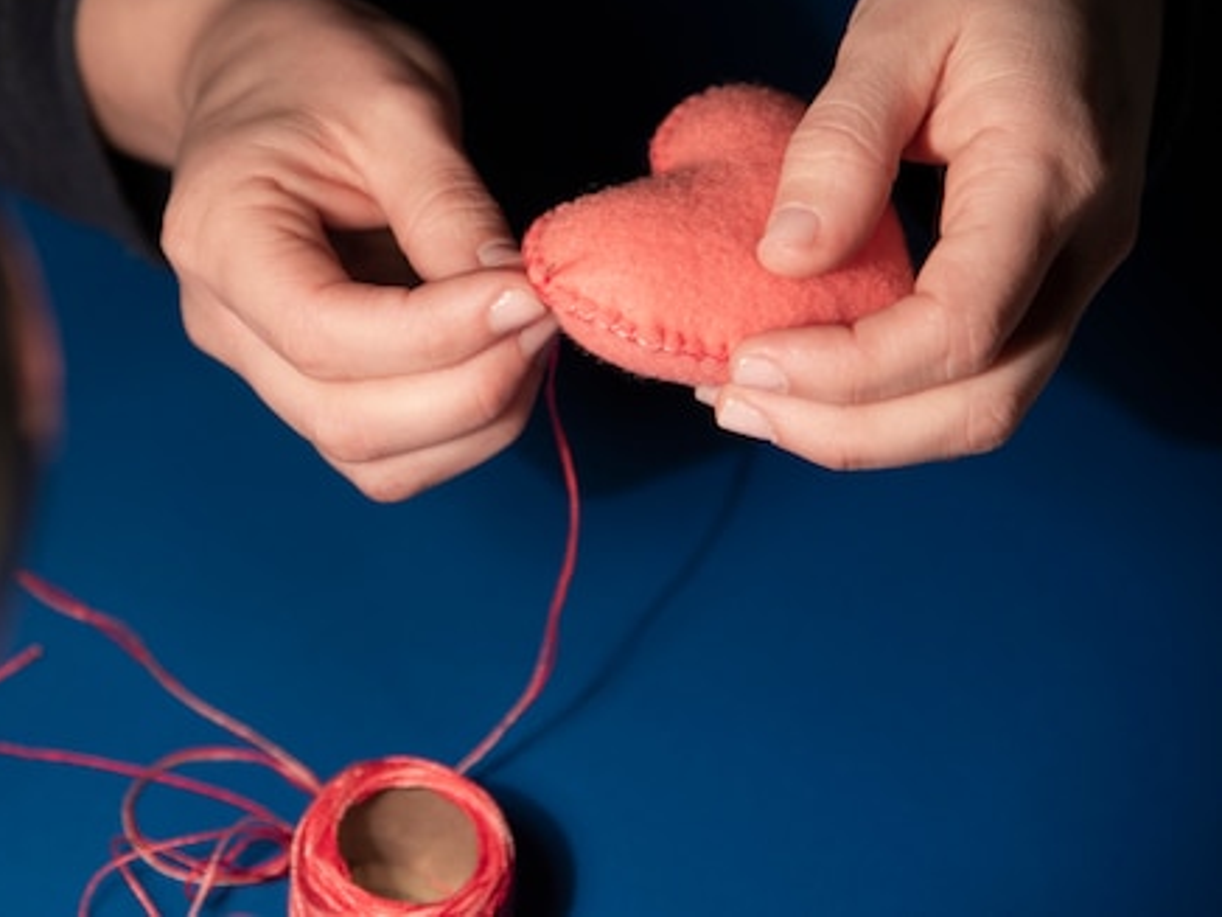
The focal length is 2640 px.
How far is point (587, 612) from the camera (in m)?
0.645
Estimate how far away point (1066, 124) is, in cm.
54.2
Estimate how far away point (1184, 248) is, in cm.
72.1
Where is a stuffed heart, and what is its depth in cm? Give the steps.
Pixel: (696, 248)
Edge pixels: (536, 287), (889, 206)
Size in pixels = sqrt((889 - 536)**2 + (287 - 206)**2) = 362 px
Actual size ~ 7.3 cm
Depth = focal length * actual size / size in pixels = 2640 * 7.3 / 362 = 53.2 cm
